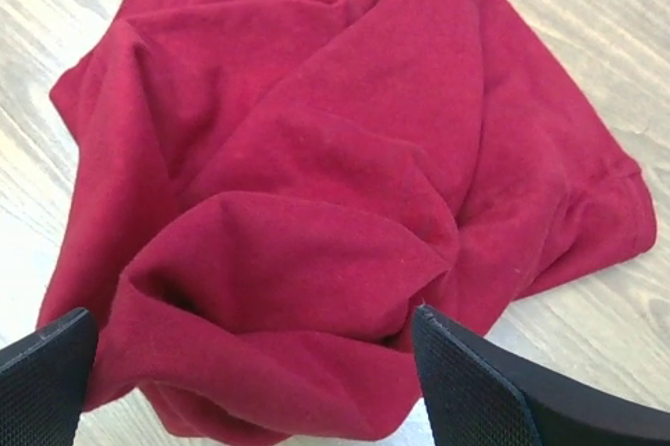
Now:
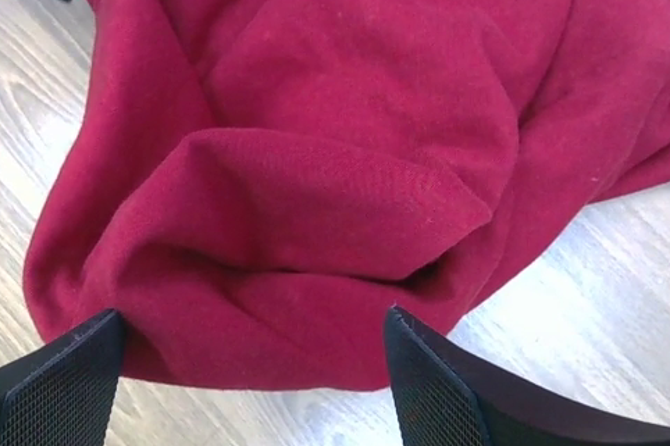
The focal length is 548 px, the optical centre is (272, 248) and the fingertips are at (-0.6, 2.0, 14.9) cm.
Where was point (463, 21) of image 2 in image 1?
[401, 147]
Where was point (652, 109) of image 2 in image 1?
[554, 219]
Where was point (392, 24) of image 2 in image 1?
[346, 146]
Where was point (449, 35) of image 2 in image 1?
[392, 156]
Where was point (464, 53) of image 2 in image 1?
[406, 168]
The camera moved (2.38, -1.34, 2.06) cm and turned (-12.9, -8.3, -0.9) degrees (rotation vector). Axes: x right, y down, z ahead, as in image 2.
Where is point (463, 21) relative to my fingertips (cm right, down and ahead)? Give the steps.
Same point in image 1: (401, 147)
Lens distortion: small
Without the rotation = (401, 147) rotated by (12.9, 8.3, 0.9) degrees = (505, 6)
Disparity in x = 505 − 463 = 42 px
Pixels from centre = 505 − 272 = 233 px
Depth = (focal length × move right − pixels from centre × move ahead) ÷ disparity = (548 × 2.38 − 233 × 2.06) ÷ 42 = (1304.24 − 479.98) ÷ 42 = 824.26 ÷ 42 = 19.6 cm
Right of the camera ≈ 6.9 cm
Down from the camera ≈ -8.2 cm
Offset = (right, down, depth) − fingertips = (6.9, -8.2, 19.6) − (-0.6, 2.0, 14.9) = (7.5, -10.2, 4.7) cm
If I closed now, would that point be between the fingertips? no
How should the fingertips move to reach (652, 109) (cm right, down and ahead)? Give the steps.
Same point in image 1: (554, 219)
Lens distortion: small, but the parallax is too slight for a reliable depth
Depth by eye ≈ 21.0 cm
Right of the camera ≈ 14.8 cm
Down from the camera ≈ -5.4 cm
Offset = (right, down, depth) − fingertips = (14.8, -5.4, 21.0) − (-0.6, 2.0, 14.9) = (15.4, -7.4, 6.1) cm
If I closed now, would that point be between the fingertips? no
